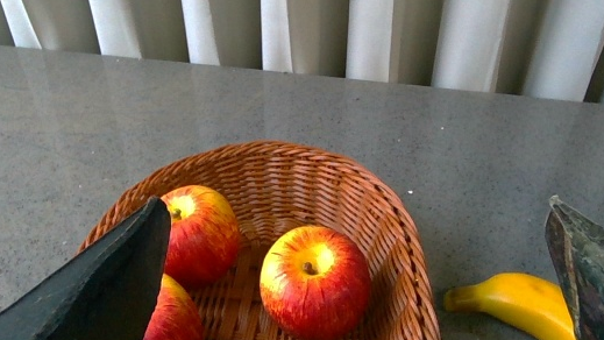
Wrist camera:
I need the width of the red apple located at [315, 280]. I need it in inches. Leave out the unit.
2.7
